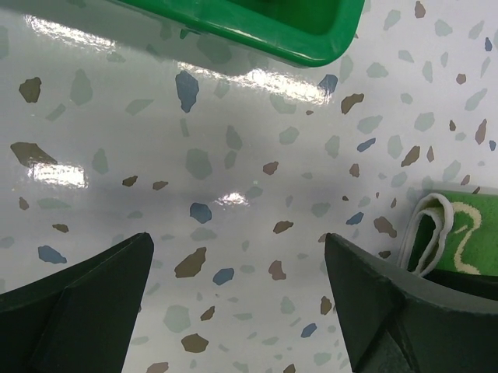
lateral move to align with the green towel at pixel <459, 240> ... right by 181 millimetres
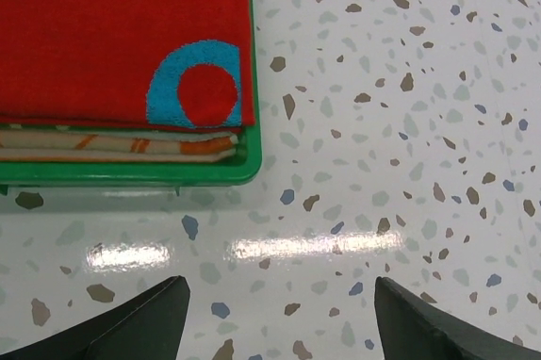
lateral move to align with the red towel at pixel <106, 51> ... left by 119 millimetres
